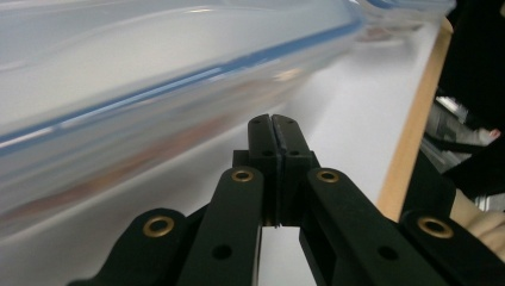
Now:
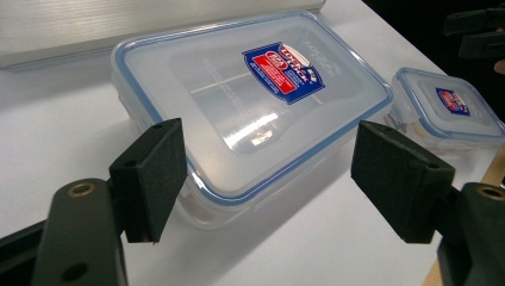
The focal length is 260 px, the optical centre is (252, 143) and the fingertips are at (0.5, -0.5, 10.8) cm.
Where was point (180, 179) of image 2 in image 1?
out of view
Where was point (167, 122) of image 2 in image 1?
out of view
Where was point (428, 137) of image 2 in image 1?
[370, 12]
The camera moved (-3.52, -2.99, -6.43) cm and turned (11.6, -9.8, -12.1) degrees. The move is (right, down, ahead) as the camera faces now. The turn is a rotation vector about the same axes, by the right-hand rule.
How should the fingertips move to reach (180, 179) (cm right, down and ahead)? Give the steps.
Match in image 1: out of view, so can't triangulate
Estimated depth ≈ 10.1 cm
Right of the camera = (x - centre x) · depth / focal length = (180 - 252) · 10.1 / 260 = -2.8 cm
Down from the camera = (y - centre y) · depth / focal length = (179 - 143) · 10.1 / 260 = 1.4 cm
From the fingertips = (right, down, depth) - fingertips = (-2.8, 1.4, 10.1) - (0.5, -0.5, 10.8) = (-3.3, 1.9, -0.7) cm
Would closing now pinch that exact spot? maybe
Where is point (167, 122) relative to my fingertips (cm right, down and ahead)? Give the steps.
Match in image 1: out of view, so can't triangulate
Estimated depth ≈ 10.0 cm
Right of the camera = (x - centre x) · depth / focal length = (167 - 252) · 10.0 / 260 = -3.3 cm
Down from the camera = (y - centre y) · depth / focal length = (122 - 143) · 10.0 / 260 = -0.8 cm
From the fingertips = (right, down, depth) - fingertips = (-3.3, -0.8, 10.0) - (0.5, -0.5, 10.8) = (-3.8, -0.3, -0.8) cm
Would closing now pinch that exact spot? maybe
